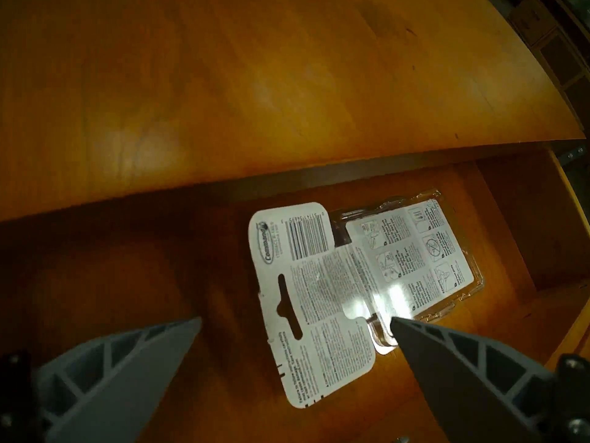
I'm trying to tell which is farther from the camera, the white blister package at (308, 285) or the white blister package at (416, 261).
The white blister package at (416, 261) is further.
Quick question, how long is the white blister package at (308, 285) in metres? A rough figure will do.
Probably 0.10 m.
